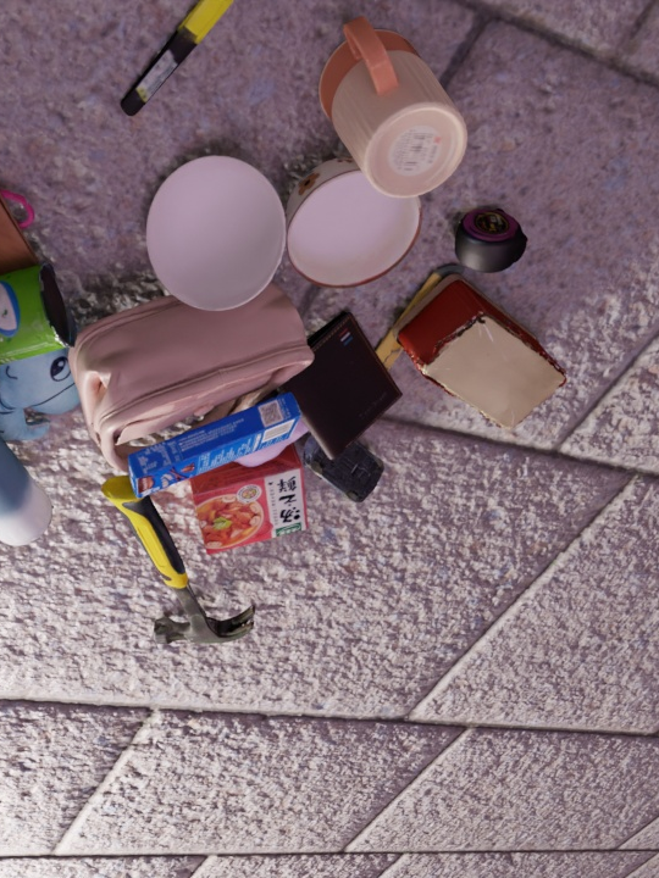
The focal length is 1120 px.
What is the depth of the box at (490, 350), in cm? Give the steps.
Edge pixels: (412, 304), (535, 410)
Actual span ≈ 15.3 cm
Apparent span = √((535 - 412)² + (410 - 304)²) = 162 px
Distance from the camera = focal length · actual span / apparent span = 1120 · 15.3 / 162 = 105.8 cm
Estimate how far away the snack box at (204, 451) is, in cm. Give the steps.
Edge pixels: (129, 475), (301, 412)
Actual span ≈ 16.5 cm
Apparent span = √((301 - 129)² + (475 - 412)²) = 183 px
Distance from the camera = focal length · actual span / apparent span = 1120 · 16.5 / 183 = 101.0 cm
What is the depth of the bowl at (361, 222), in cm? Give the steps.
Edge pixels: (287, 222), (421, 222)
Actual span ≈ 10.9 cm
Apparent span = 421 - 287 = 134 px
Distance from the camera = focal length · actual span / apparent span = 1120 · 10.9 / 134 = 91.1 cm
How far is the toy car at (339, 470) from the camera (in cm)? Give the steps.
Edge pixels: (306, 440), (372, 491)
Actual span ≈ 8.6 cm
Apparent span = √((372 - 306)² + (491 - 440)²) = 83 px
Distance from the camera = focal length · actual span / apparent span = 1120 · 8.6 / 83 = 116.0 cm
